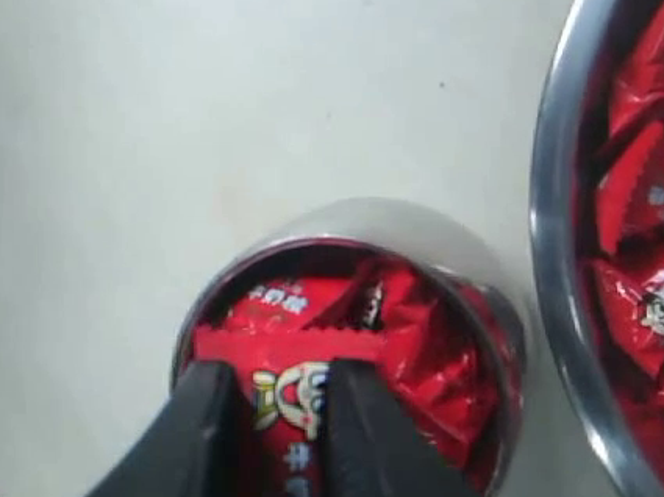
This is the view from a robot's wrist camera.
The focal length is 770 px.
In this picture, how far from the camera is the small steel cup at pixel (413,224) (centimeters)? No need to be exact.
21
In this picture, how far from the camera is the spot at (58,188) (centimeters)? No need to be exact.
25
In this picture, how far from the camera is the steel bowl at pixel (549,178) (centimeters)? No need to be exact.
17
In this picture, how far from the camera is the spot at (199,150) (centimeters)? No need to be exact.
23
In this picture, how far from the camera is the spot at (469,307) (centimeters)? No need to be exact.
14
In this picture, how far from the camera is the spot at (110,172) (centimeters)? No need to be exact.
24
